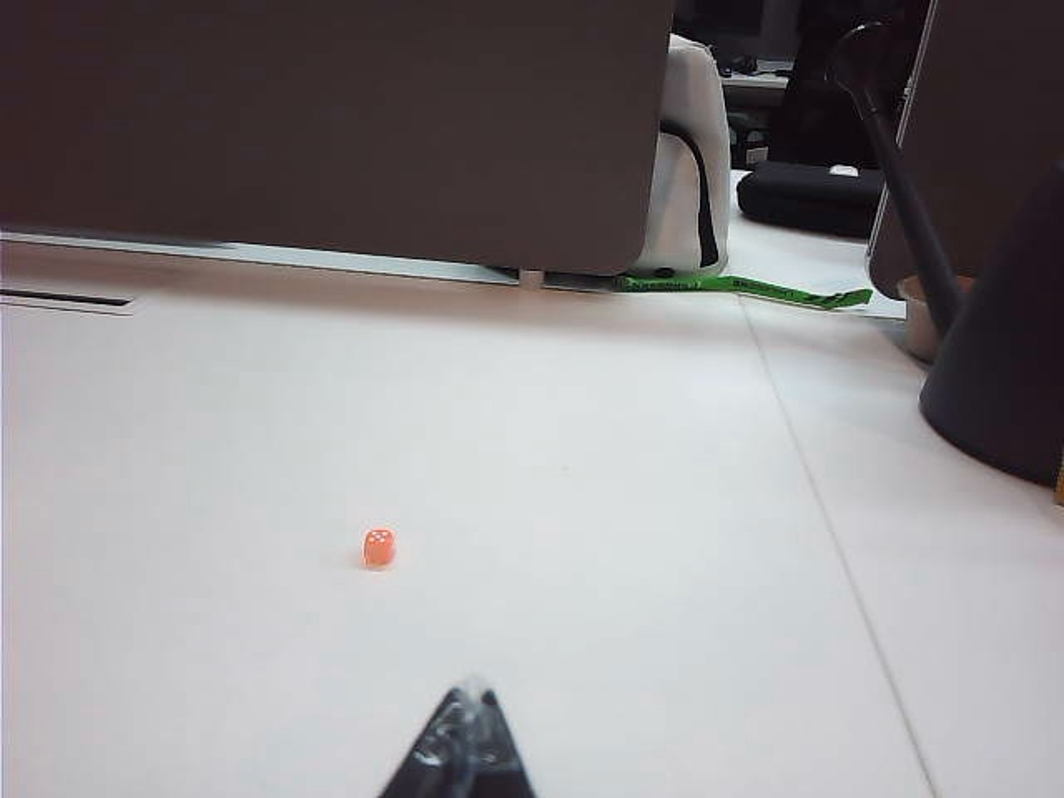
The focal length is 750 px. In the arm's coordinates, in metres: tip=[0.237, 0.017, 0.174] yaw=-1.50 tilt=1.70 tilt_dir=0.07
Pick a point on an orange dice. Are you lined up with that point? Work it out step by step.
Orange dice: pixel (378, 549)
Spot straight below the gripper: below the picture
Error right in the picture ≈ -0.063 m
Error up in the picture ≈ 0.218 m
Picture right, in the arm's axes = (cos(yaw), sin(yaw)) = (cos(-1.50), sin(-1.50)) = (0.071, -0.997)
Picture up, in the arm's axes = (-sin(yaw), cos(yaw)) = (0.997, 0.071)
Move = error right × picture right + error up × picture up = -0.063 × (0.071, -0.997) + 0.218 × (0.997, 0.071) = (0.213, 0.078) m
New position = tip + move = (0.237, 0.017) + (0.213, 0.078) = (0.450, 0.095) m
Length of the move = √(0.213² + 0.078²) = 0.227 m
Lined up (within 0.02 m)? 0.227 ≥ 0.02, so no
